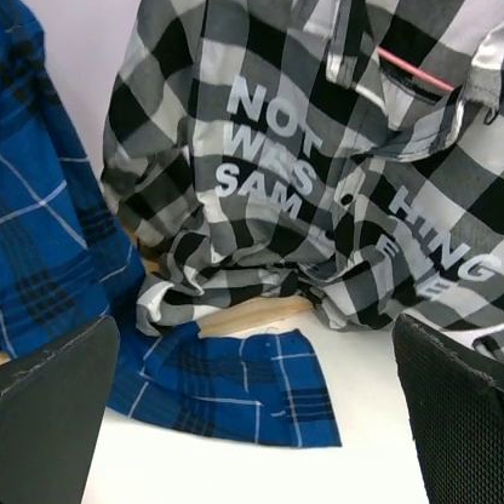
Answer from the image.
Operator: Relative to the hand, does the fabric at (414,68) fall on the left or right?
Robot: right
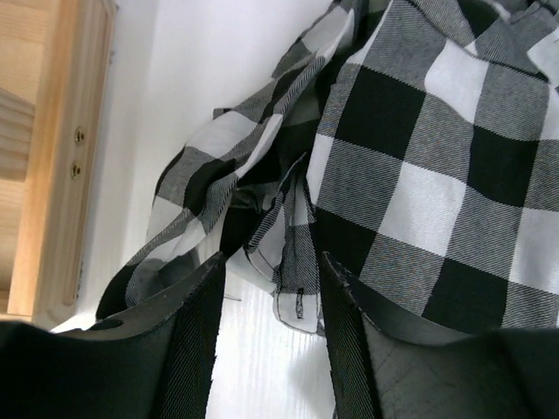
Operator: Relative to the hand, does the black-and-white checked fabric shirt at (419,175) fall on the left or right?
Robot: right
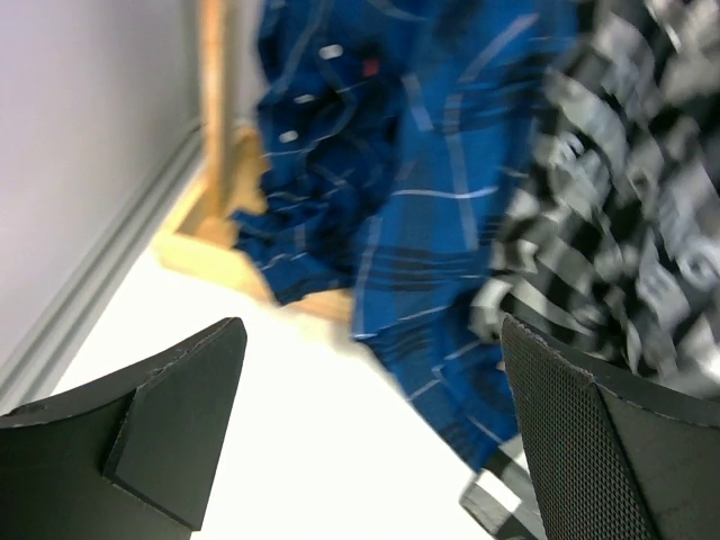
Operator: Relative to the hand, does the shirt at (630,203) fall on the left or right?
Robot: right
